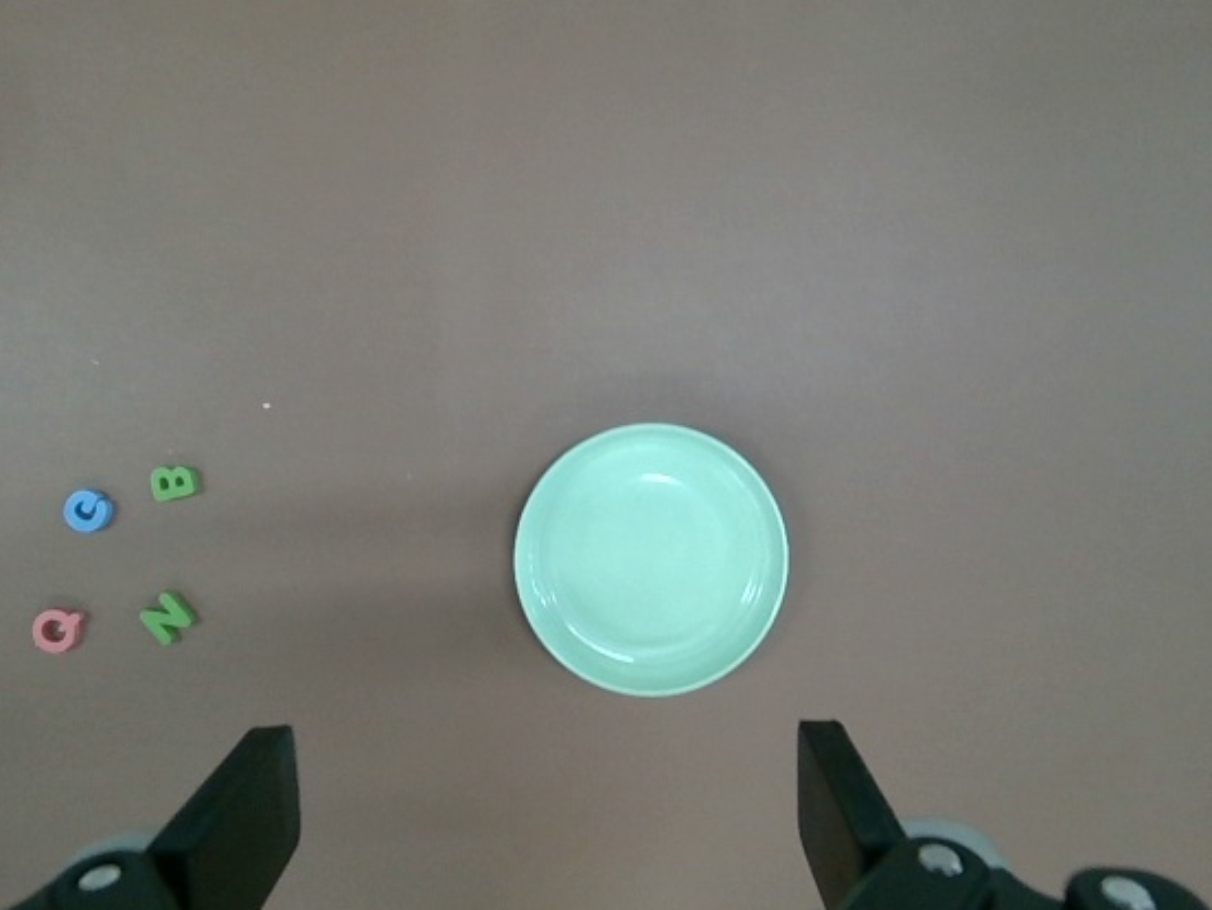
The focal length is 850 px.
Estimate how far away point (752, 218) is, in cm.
62.2
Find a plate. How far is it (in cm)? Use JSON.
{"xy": [649, 536], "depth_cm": 63.2}
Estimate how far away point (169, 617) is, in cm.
63.7
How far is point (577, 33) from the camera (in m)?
0.617
